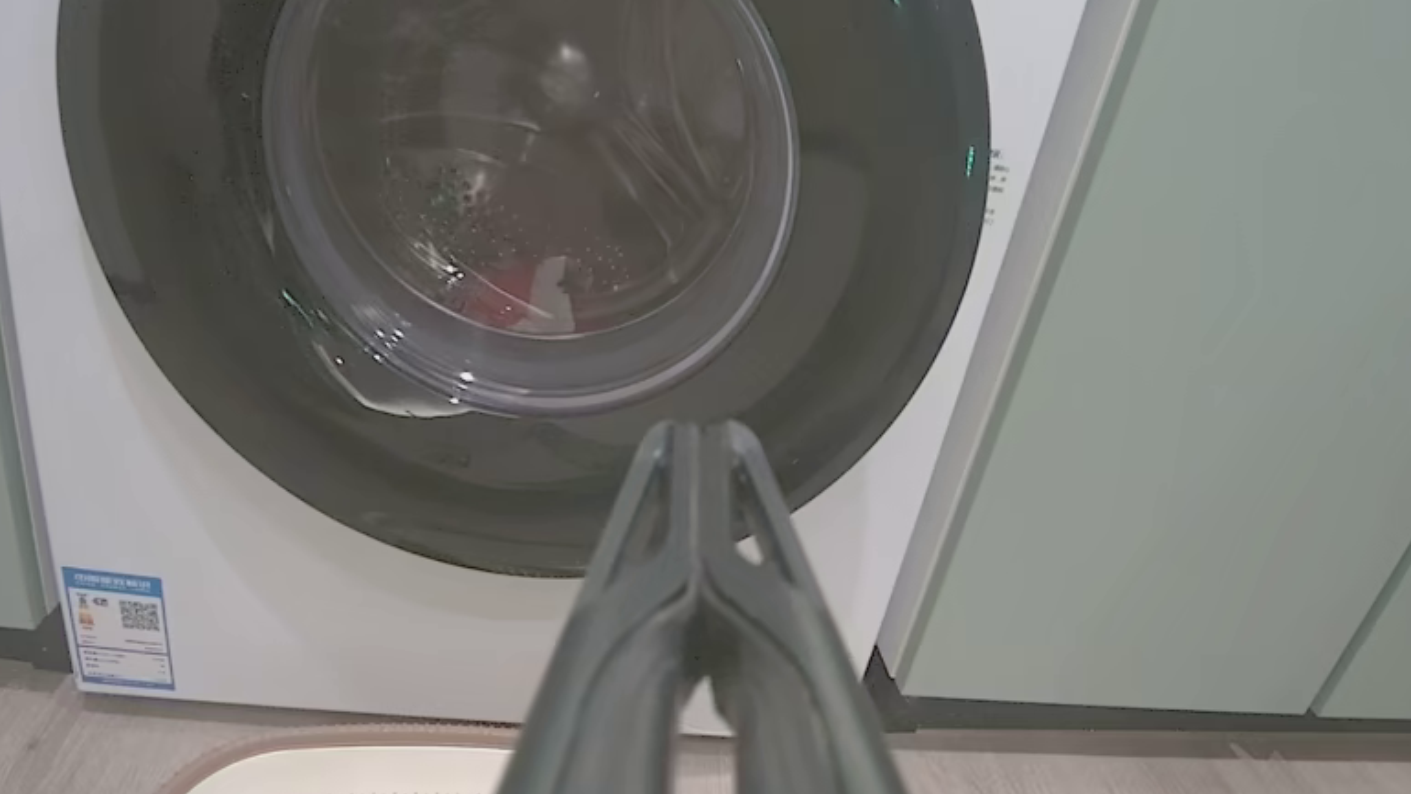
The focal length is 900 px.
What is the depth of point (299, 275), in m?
0.56
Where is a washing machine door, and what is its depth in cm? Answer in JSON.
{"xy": [519, 138], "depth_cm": 55.2}
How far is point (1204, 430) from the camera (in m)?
0.67
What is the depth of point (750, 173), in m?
0.54
